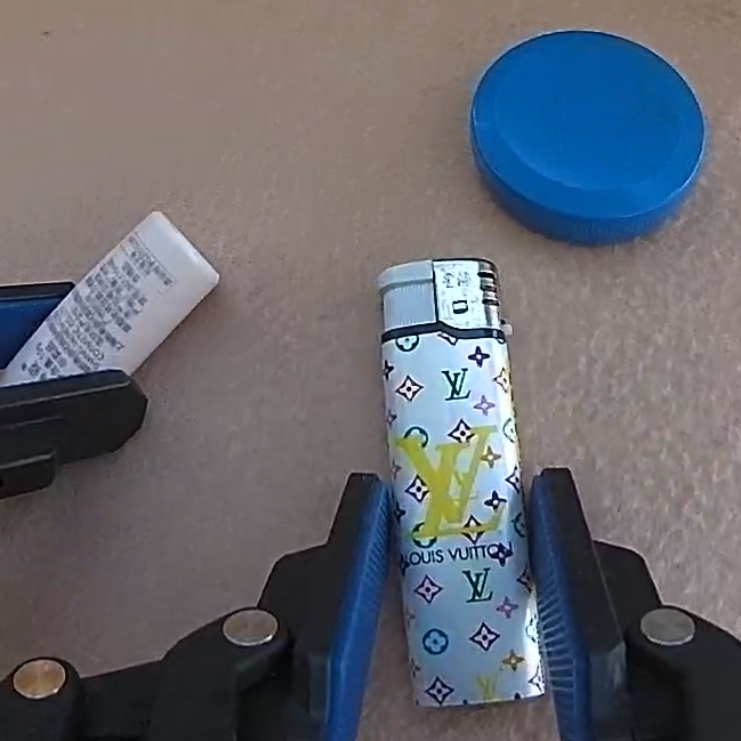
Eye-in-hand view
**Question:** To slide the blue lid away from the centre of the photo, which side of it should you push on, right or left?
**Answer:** left

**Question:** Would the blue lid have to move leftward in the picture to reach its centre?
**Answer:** yes

